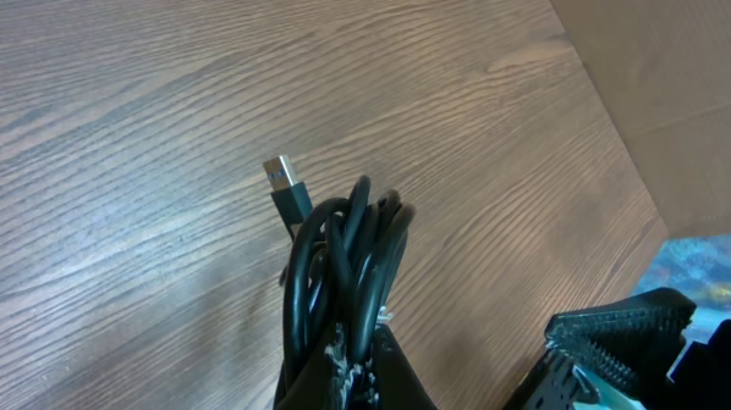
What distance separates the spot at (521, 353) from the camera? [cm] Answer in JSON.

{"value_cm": 49.4}

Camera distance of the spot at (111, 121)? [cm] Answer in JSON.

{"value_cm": 32.9}

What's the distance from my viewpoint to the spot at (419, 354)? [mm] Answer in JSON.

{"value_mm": 424}

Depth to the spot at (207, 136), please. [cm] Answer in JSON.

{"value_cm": 36.4}

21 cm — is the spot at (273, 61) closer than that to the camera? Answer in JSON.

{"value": false}

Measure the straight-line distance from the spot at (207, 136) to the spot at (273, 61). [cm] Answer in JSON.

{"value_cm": 11.0}

